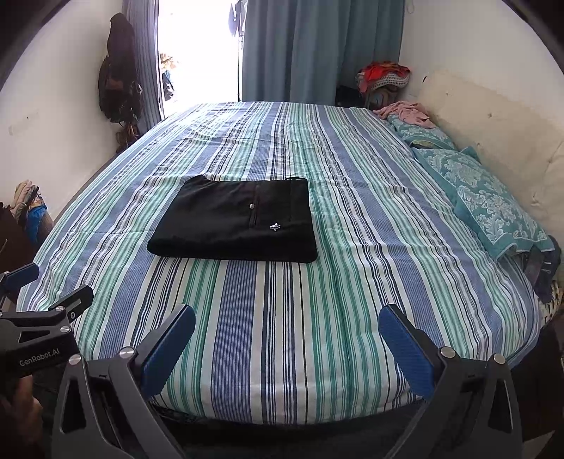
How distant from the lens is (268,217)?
400 millimetres

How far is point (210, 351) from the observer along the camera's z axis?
0.259 meters

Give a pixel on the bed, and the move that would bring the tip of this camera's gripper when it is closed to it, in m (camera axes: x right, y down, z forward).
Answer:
[353,300], offset (0.110, 0.058, 0.207)

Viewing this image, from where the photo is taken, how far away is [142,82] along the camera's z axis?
1529mm

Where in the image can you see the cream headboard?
(494, 120)

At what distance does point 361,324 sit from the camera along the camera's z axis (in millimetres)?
304

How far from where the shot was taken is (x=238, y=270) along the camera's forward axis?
0.360 meters

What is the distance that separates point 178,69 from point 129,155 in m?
2.587

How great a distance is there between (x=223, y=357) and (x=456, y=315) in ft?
1.368

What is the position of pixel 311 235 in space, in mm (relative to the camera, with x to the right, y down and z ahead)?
(46, -12, 383)

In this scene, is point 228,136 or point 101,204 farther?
point 228,136

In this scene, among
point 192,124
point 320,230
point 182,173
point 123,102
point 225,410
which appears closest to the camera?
point 225,410

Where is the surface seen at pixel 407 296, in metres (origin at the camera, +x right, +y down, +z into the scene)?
(0.224, 0.097, 0.343)

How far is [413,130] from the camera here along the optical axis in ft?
3.102

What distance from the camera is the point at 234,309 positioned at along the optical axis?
308mm

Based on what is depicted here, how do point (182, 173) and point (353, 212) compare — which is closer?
point (353, 212)

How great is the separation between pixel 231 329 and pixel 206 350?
49 mm

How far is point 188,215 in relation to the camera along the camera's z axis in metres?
0.404

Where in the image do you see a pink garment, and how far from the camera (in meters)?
(405, 113), 1.070 meters

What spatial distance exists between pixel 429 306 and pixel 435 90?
4.917 ft
